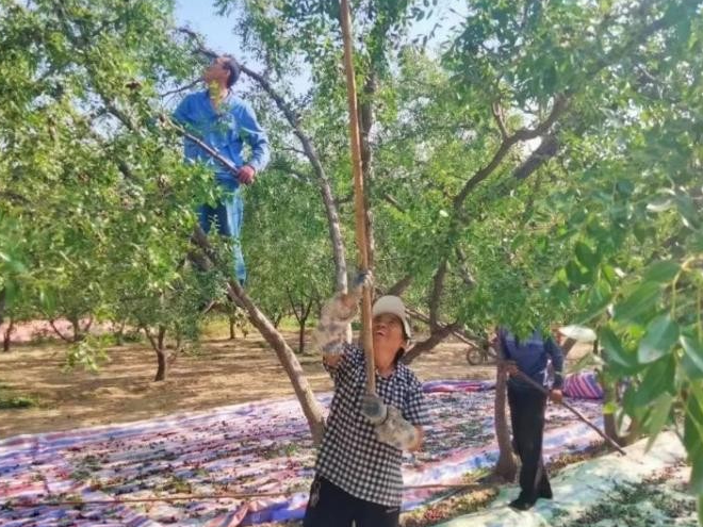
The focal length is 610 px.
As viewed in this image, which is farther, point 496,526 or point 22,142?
point 496,526

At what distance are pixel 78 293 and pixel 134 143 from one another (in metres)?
0.97

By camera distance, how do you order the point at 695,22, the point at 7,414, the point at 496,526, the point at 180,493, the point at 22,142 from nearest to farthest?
1. the point at 695,22
2. the point at 22,142
3. the point at 496,526
4. the point at 180,493
5. the point at 7,414

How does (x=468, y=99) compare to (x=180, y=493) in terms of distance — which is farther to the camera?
(x=180, y=493)

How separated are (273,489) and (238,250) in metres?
2.67

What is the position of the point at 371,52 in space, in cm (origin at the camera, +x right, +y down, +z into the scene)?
(14, -148, 427)

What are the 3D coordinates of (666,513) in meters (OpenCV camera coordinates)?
(2.67, 2.12, 5.13)

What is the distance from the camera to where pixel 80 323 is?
23221 mm

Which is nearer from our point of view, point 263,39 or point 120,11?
point 120,11

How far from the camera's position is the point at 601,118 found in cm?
381

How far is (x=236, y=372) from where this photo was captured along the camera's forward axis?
1712 centimetres

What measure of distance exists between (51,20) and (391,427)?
124 inches

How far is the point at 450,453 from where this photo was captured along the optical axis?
23.8ft

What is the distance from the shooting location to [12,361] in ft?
63.4

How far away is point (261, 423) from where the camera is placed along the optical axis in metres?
9.64

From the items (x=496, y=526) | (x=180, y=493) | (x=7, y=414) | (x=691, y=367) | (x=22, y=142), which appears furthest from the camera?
(x=7, y=414)

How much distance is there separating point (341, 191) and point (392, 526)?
391 centimetres

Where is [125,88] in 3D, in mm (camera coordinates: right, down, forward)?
(-1343, -1037, 3636)

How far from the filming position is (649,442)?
74cm

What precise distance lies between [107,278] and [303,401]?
7.38 feet

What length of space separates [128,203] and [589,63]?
2613 millimetres

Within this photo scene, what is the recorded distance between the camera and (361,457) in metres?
2.67

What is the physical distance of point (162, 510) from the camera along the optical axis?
5.50 metres
